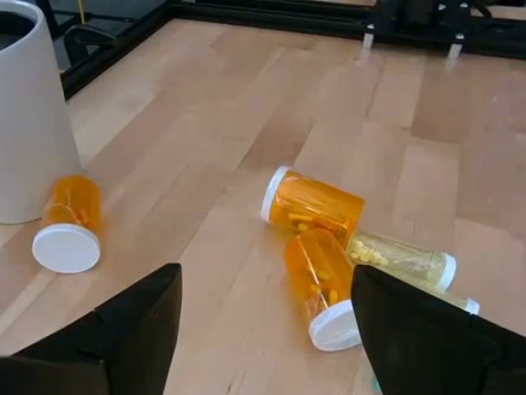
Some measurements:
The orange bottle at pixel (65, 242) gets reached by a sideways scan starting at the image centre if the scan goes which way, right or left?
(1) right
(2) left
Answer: 2
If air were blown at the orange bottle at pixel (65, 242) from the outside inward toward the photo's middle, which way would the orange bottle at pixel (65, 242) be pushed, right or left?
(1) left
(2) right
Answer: 2
